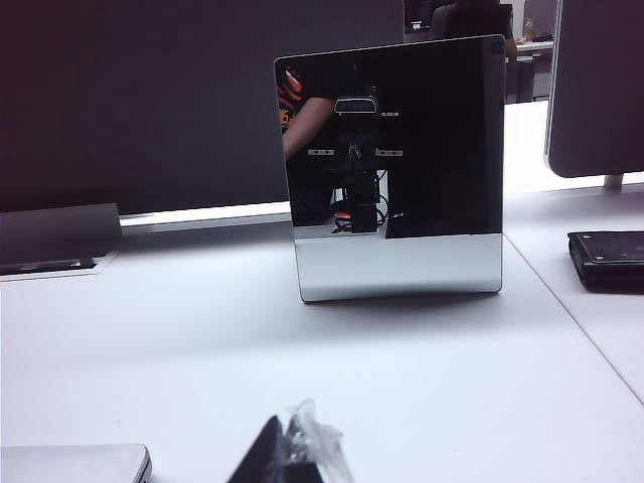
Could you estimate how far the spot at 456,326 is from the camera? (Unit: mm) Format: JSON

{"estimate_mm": 403}

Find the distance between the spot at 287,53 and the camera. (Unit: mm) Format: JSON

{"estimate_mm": 605}

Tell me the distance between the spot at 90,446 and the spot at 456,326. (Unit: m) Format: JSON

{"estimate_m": 0.293}

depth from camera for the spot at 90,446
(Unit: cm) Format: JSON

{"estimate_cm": 29.8}

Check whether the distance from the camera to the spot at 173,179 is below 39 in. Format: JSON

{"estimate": true}

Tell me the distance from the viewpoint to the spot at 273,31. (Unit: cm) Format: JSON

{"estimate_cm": 59.4}

